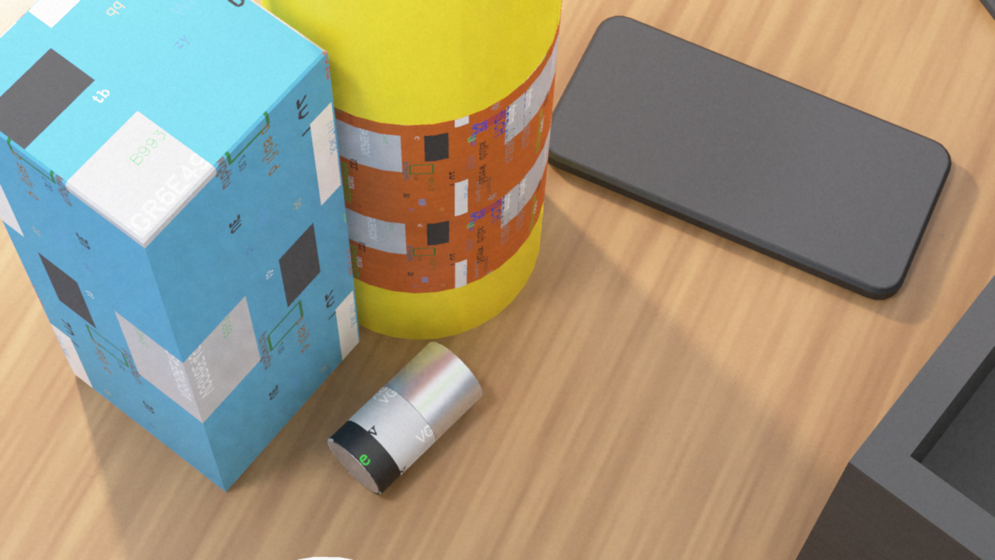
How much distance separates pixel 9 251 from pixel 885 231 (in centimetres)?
31.8

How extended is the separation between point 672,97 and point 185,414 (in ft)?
0.749

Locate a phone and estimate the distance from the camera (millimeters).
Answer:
(748, 156), 720 millimeters

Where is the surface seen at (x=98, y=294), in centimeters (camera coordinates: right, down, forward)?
(-11.6, 0.4, 56.9)

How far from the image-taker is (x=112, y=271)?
0.536 meters

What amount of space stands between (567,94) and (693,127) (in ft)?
0.159

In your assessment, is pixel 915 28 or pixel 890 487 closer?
pixel 890 487

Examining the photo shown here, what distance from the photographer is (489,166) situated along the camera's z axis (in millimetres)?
591

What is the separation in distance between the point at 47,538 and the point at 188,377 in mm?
122

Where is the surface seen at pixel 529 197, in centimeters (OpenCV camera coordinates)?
(1.1, -2.7, 64.0)

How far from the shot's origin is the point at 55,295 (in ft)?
1.997

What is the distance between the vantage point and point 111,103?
0.509 m

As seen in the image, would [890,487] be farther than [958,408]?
No

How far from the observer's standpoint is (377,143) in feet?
1.860

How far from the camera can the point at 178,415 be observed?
2.048 feet

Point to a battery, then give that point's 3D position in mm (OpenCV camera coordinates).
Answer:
[405,417], at (-31, 46, 656)

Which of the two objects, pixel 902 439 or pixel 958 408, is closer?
pixel 902 439

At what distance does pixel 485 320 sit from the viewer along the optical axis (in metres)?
0.698

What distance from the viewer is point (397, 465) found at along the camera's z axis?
65.6 centimetres
